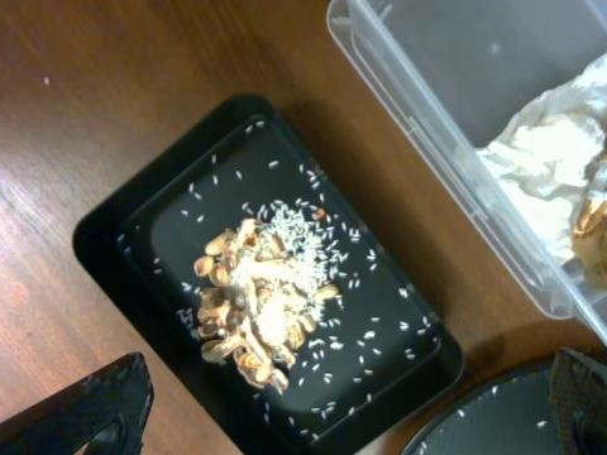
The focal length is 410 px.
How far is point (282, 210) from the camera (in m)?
0.336
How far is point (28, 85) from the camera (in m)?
0.324
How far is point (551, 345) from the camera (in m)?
0.352
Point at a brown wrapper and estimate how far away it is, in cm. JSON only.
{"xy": [601, 231], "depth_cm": 30.2}
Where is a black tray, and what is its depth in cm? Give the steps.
Location: (143, 235)
Endpoints: (156, 159), (381, 432)
Size in the image = √((381 - 156)² + (432 - 159)²) = 354 px
Actual size ≈ 27.3 cm
Depth = focal length · actual size / size in the image = 410 · 27.3 / 354 = 31.6 cm
